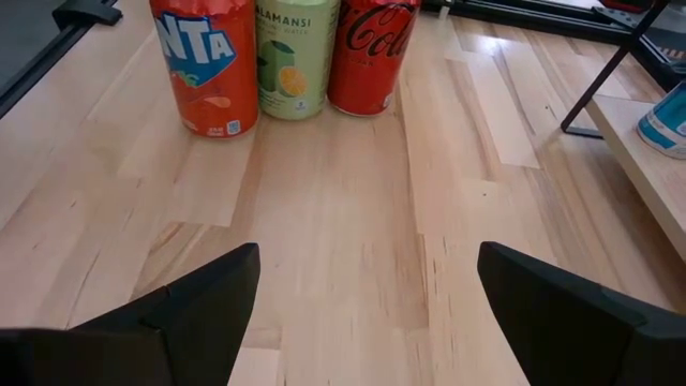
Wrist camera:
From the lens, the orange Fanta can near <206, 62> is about 23.3cm away.
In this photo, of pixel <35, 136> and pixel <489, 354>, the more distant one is pixel <35, 136>.
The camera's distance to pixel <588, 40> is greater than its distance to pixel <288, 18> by 30.6cm.
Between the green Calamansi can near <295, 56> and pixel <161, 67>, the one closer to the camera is the green Calamansi can near <295, 56>.
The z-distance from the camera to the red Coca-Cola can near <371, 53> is 28.3cm.
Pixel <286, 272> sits 23.2cm from the camera.
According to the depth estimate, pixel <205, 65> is 23.5cm from the camera.
